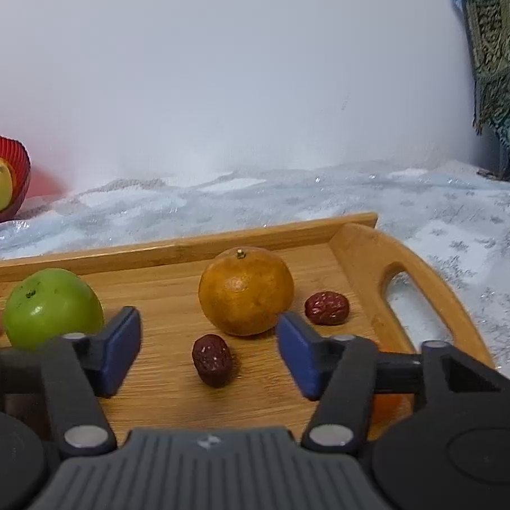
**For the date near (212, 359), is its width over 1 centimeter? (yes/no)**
Yes

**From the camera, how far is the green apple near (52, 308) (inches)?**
About 8.1 inches

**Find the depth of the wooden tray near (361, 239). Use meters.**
About 0.286 meters

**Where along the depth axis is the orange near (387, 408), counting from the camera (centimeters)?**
About 15.5 centimeters

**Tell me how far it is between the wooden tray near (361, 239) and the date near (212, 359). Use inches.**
About 5.7 inches

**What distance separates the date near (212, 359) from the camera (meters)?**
About 0.205 meters

